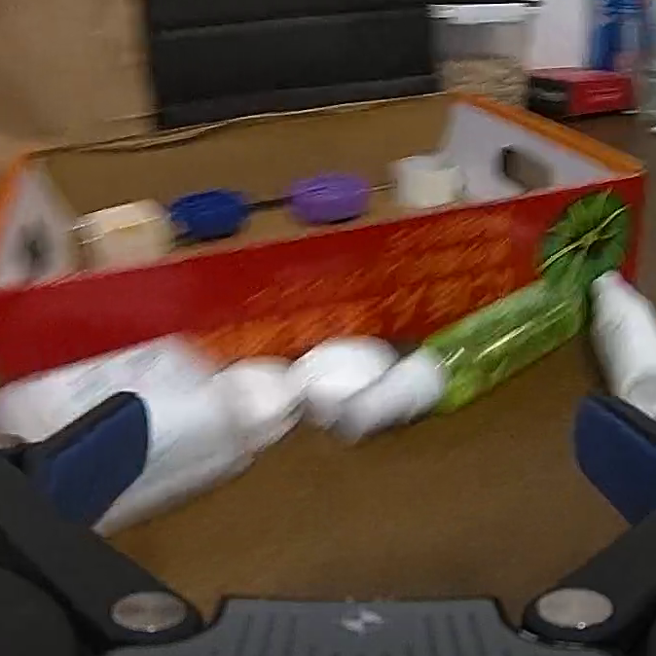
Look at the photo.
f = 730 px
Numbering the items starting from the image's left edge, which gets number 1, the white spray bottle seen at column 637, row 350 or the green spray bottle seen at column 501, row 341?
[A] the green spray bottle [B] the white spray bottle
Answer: [A]
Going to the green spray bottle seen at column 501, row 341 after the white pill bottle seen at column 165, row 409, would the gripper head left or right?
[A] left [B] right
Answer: [B]
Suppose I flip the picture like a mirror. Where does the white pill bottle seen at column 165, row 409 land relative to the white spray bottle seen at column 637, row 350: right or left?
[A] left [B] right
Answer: [B]
